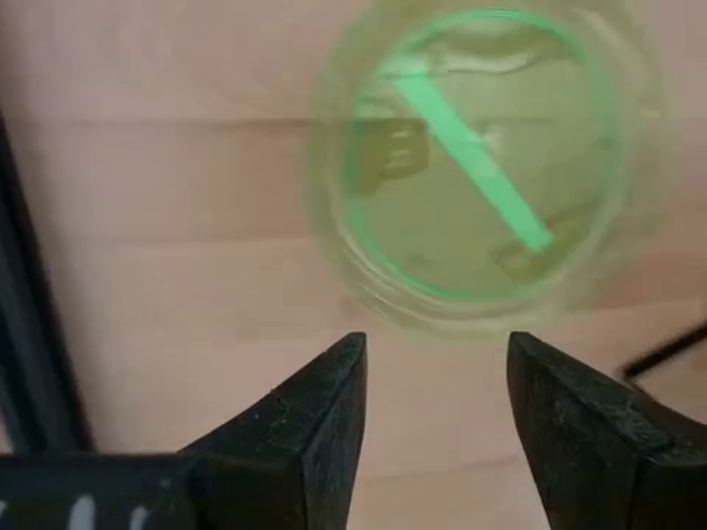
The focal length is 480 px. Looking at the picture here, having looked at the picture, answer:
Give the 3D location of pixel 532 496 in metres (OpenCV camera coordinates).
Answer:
(0.107, 0.139, 0.273)

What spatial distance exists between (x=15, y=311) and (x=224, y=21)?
0.130 metres

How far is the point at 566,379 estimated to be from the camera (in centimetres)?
7.7

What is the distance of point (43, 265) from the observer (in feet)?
0.653

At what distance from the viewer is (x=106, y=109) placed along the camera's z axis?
0.595 ft

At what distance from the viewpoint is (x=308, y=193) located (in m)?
0.200

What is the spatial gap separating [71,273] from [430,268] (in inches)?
5.83

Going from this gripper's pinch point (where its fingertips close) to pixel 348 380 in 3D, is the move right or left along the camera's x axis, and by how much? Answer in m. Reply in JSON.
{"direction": "left", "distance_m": 0.023}

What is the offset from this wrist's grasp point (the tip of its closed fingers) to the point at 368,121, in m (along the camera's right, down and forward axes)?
(-0.015, -0.078, 0.084)

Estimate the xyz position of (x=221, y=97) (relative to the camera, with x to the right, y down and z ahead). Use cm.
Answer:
(-4.8, -6.2, 18.4)

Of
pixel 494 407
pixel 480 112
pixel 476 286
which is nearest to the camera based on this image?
pixel 480 112

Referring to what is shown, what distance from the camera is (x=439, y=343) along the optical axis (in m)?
0.231

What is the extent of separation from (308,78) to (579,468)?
16.1 centimetres

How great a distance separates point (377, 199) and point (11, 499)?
0.175 metres

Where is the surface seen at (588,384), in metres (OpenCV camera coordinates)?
(0.037, 0.019, 0.072)

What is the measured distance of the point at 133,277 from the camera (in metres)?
0.205

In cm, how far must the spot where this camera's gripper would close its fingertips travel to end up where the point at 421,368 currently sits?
13.1

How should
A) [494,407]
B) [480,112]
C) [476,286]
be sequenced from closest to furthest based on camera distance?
[480,112]
[476,286]
[494,407]

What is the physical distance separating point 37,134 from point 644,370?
0.302 meters

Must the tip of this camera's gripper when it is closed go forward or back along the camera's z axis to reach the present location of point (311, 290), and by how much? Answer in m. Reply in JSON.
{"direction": "forward", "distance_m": 0.107}

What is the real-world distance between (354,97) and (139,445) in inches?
7.31

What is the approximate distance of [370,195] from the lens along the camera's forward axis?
202 mm

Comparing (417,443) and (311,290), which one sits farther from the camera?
(417,443)

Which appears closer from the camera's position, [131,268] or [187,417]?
[131,268]

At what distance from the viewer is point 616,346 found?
9.56 inches

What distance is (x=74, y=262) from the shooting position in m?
0.201

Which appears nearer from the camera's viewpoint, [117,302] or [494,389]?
[117,302]
